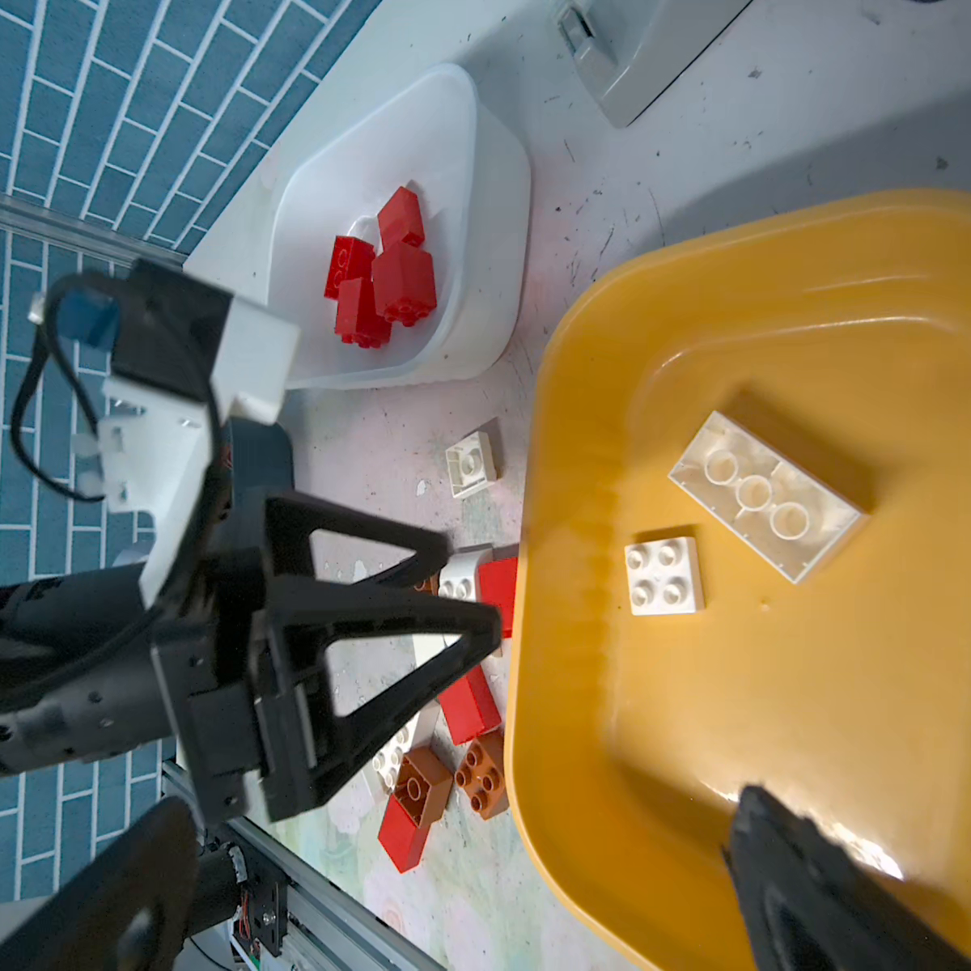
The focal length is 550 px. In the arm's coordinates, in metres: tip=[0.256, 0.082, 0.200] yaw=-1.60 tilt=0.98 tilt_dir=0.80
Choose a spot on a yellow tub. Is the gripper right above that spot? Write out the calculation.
Yellow tub: pixel (879, 325)
Going straight down, the gripper lands at: (792, 682)
Error right in the image ≈ 0.040 m
Error up in the image ≈ 0.126 m
Image right, in the arm's axes = (cos(yaw), sin(yaw)) = (cos(-1.60), sin(-1.60)) = (-0.029, -1.000)
Image up, in the arm's axes = (-sin(yaw), cos(yaw)) = (1.000, -0.029)
Move = error right · image right + error up · image up = 0.040 · (-0.029, -1.000) + 0.126 · (1.000, -0.029) = (0.125, -0.044) m
New position = tip + move = (0.256, 0.082) + (0.125, -0.044) = (0.381, 0.038) m
Distance to move = √(0.125² + (-0.044)²) = 0.133 m
Lined up (within 0.02 m)? 0.133 ≥ 0.02, so no
